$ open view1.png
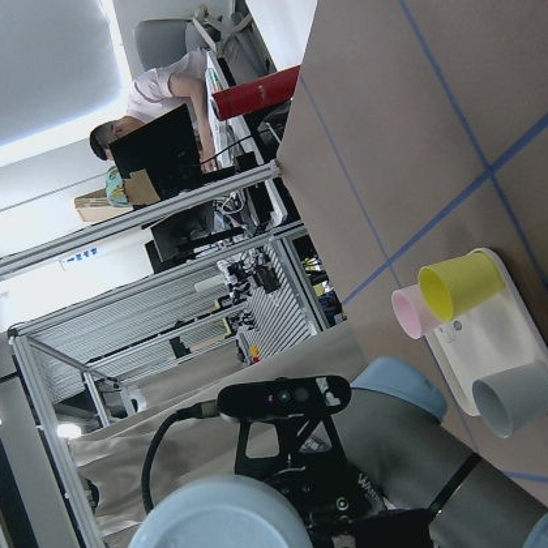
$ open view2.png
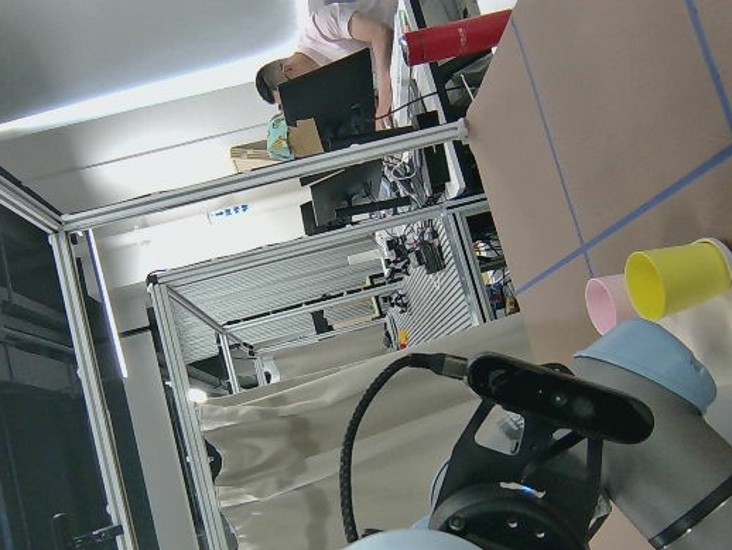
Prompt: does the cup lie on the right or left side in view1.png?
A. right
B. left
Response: A

